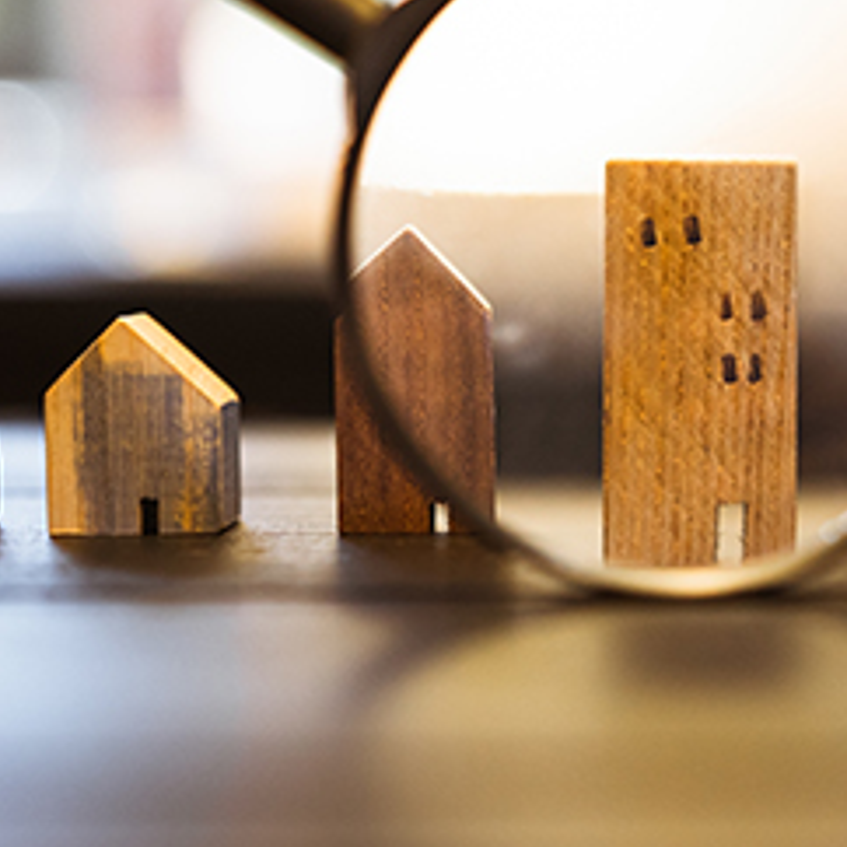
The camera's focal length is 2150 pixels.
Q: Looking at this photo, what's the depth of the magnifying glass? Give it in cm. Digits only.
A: 25.7
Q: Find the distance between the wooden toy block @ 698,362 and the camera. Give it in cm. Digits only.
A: 25.7
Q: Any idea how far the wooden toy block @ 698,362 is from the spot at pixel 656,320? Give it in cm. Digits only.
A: 0.7
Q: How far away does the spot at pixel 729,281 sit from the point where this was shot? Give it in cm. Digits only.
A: 25.8
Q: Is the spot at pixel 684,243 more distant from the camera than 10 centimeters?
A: Yes.
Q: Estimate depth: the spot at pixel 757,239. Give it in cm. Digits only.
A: 25.8
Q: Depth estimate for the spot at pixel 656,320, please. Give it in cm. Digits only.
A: 25.7
